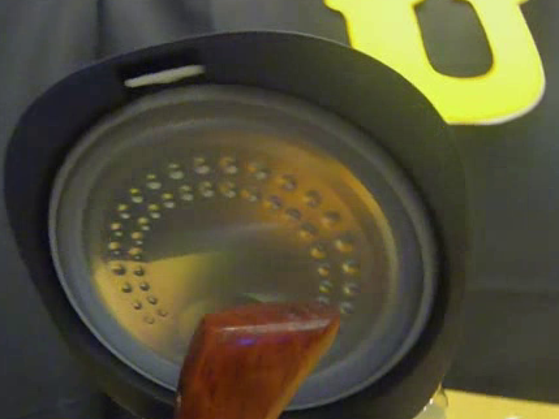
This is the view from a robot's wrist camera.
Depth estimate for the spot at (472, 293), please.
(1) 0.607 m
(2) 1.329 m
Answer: (1)
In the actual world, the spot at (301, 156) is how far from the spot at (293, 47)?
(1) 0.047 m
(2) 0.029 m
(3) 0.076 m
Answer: (1)
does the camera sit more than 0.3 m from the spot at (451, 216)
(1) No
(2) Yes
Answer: (1)
